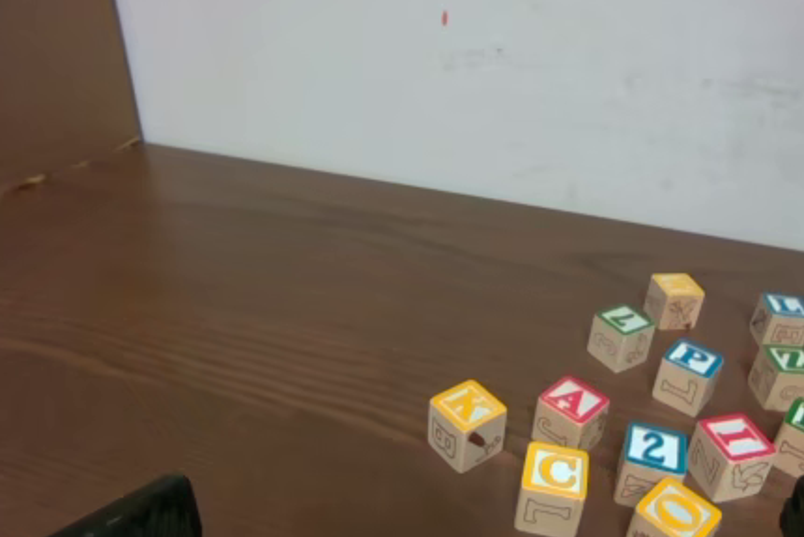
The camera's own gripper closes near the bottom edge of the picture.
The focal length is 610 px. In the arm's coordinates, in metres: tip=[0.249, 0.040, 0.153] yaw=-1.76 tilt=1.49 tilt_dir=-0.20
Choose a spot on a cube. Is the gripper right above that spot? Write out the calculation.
Cube: pixel (574, 408)
Where the gripper would land: below the image
Offset right in the image ≈ 0.060 m
Offset up in the image ≈ 0.180 m
Image right, in the arm's axes = (cos(yaw), sin(yaw)) = (cos(-1.76), sin(-1.76)) = (-0.188, -0.982)
Image up, in the arm's axes = (-sin(yaw), cos(yaw)) = (0.982, -0.188)
Move = offset right × image right + offset up × image up = 0.060 × (-0.188, -0.982) + 0.180 × (0.982, -0.188) = (0.165, -0.093) m
Target = tip + move = (0.249, 0.040) + (0.165, -0.093) = (0.414, -0.053) m
Length of the move = √(0.165² + (-0.093)²) = 0.189 m
Lined up (within 0.02 m)? 0.189 ≥ 0.02, so no
